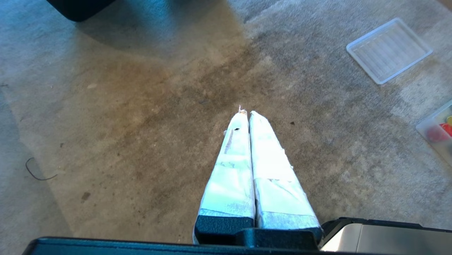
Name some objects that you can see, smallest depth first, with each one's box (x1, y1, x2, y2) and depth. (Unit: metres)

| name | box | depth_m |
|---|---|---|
| red object | [426, 123, 452, 142] | 0.701 |
| clear plastic container | [416, 100, 452, 166] | 0.701 |
| clear plastic container | [346, 18, 433, 85] | 0.838 |

